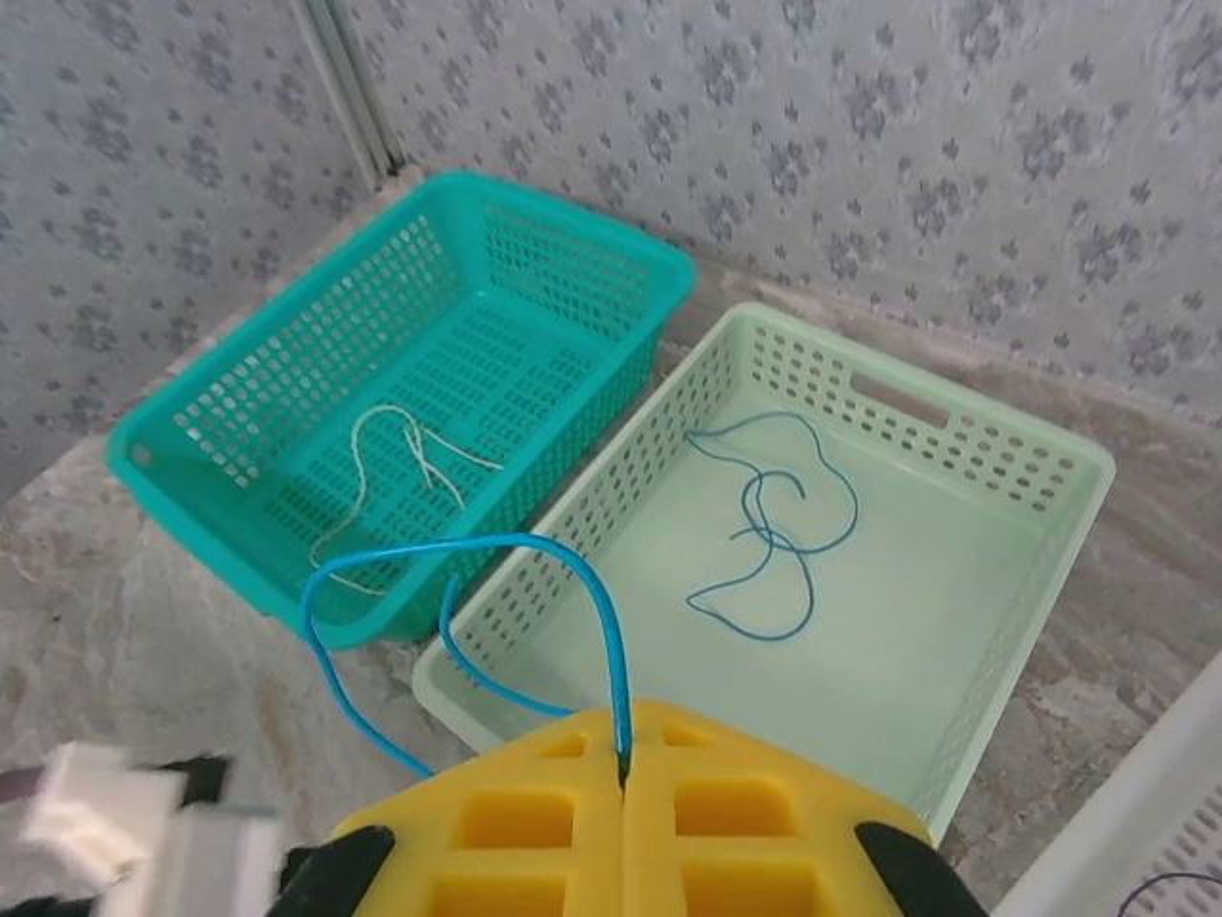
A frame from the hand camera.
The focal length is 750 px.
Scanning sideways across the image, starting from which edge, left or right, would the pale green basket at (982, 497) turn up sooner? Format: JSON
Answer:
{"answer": "right"}
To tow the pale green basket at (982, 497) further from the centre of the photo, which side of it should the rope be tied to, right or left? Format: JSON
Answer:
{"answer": "right"}
